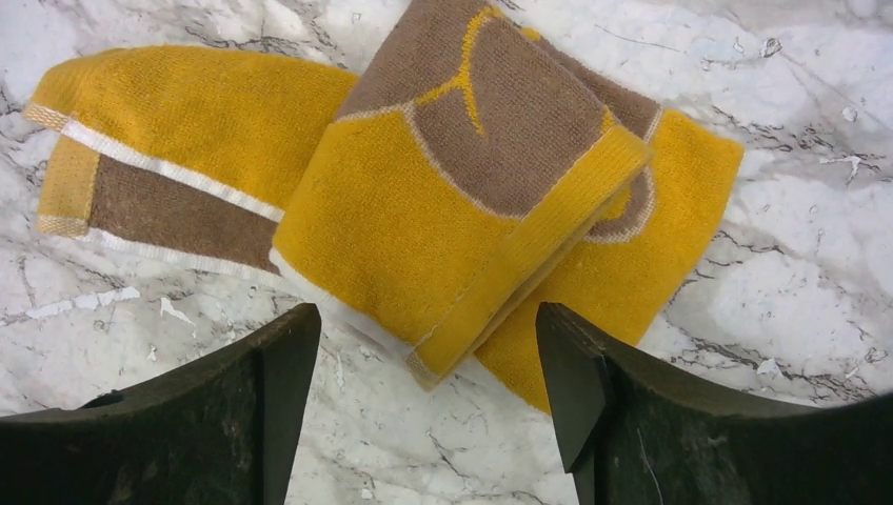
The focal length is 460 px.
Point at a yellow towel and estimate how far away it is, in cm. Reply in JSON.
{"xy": [425, 178], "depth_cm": 15.9}
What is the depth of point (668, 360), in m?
0.20
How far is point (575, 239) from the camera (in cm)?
15.3
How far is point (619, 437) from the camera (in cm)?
8.2
